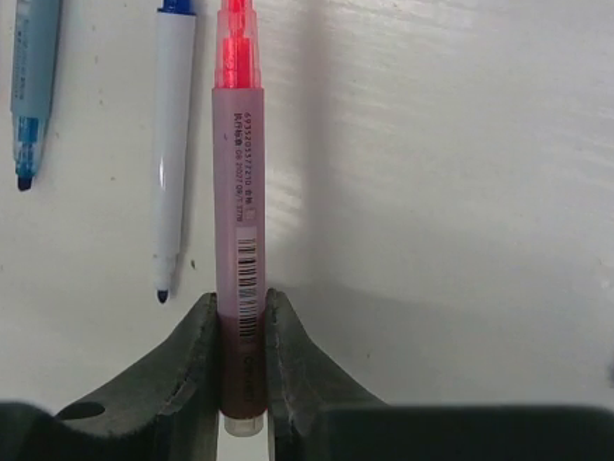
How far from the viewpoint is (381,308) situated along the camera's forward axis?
0.150 metres

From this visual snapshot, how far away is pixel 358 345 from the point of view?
0.509 feet

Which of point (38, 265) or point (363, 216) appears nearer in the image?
point (363, 216)

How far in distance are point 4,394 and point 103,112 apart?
0.129 meters

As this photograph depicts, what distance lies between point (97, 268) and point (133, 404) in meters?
0.113

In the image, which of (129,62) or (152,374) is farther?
(129,62)

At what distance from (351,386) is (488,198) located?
6.7 centimetres

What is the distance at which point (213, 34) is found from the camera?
0.142 meters

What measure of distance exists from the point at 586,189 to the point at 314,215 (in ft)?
0.208

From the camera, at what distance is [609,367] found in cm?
13.5

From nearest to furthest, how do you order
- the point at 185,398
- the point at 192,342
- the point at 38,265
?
the point at 185,398 < the point at 192,342 < the point at 38,265

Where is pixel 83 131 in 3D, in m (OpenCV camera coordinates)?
(-0.068, -0.030, 0.164)

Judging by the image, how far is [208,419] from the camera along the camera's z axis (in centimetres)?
10.1

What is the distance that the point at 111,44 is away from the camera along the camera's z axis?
15.3cm

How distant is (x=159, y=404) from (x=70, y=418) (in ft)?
0.040

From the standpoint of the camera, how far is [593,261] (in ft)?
0.425

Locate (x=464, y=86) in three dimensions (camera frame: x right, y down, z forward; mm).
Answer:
(35, -32, 127)

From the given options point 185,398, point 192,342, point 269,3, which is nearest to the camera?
point 185,398

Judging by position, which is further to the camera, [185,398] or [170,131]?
[170,131]

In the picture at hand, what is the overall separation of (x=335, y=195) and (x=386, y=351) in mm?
45

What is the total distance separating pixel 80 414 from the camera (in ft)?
0.229

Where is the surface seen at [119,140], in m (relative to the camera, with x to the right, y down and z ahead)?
(-0.056, -0.027, 0.162)

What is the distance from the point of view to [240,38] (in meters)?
0.116
